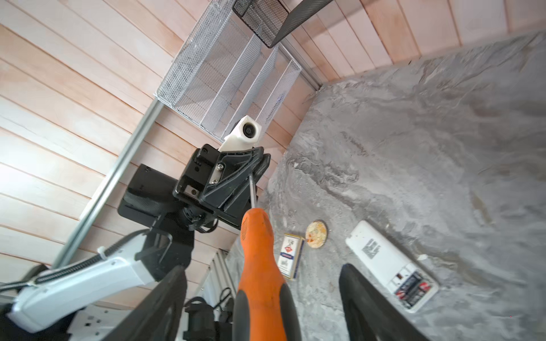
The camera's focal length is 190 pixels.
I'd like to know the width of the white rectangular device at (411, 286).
Around 2.1 in
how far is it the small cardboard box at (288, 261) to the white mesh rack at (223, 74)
Around 22.2 in
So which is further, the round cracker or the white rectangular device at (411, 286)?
The round cracker
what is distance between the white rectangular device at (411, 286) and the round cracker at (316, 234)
Around 7.3 in
